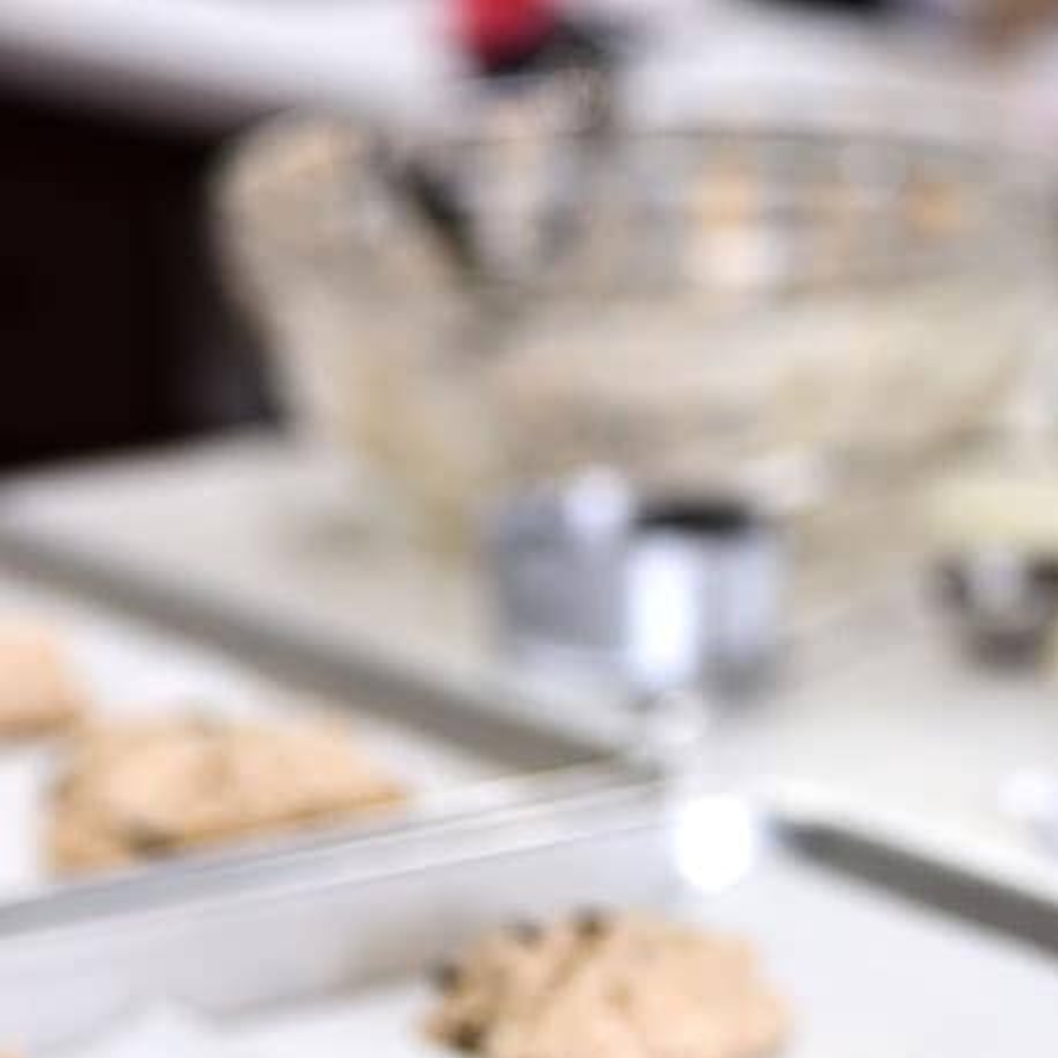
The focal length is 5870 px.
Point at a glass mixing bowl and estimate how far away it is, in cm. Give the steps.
Position in the image: (634, 299)
Edge pixels: (239, 285), (1029, 306)
Size in the image = sqrt((1029 - 239)^2 + (306 - 285)^2) = 790 px
True size ≈ 23.7 cm
Distance = focal length * true size / size in the image = 5870 * 23.7 / 790 = 176.1 cm
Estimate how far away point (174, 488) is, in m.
1.916
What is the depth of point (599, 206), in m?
1.879
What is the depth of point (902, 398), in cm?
174.2
